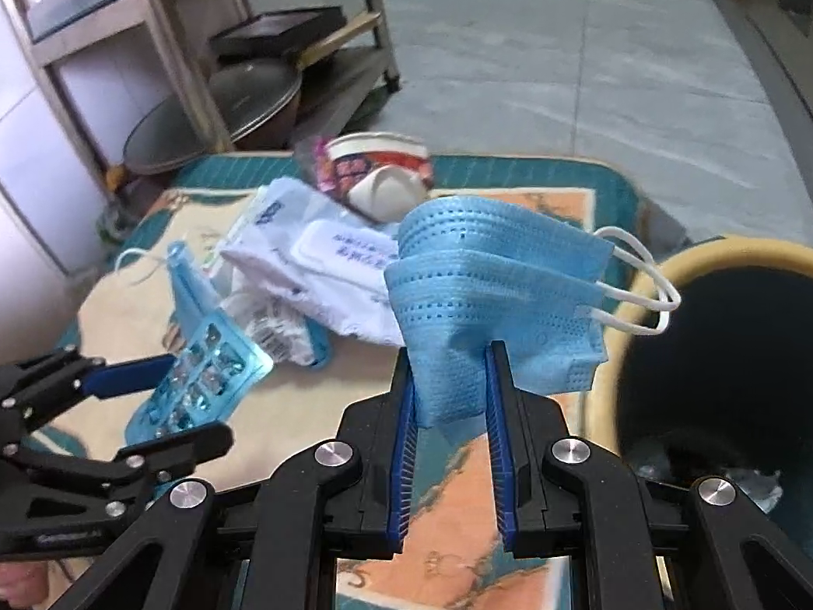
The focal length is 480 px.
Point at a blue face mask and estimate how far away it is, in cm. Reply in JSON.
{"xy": [481, 272], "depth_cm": 12.6}
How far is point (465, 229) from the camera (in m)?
0.13
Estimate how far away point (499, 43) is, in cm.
117.6
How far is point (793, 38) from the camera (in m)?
0.68
